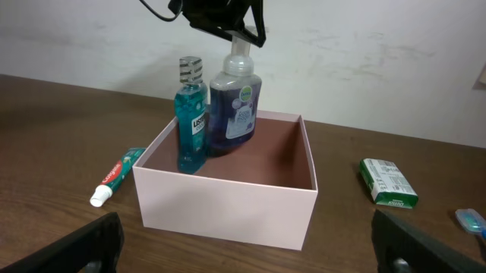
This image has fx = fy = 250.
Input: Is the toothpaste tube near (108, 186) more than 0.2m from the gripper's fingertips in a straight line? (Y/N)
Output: Y.
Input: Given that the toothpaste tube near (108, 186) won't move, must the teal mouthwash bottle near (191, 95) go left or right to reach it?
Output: Left.
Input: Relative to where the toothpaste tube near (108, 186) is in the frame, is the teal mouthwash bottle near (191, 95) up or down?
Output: Up.
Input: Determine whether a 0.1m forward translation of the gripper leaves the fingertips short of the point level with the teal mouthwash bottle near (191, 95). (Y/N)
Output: Y.
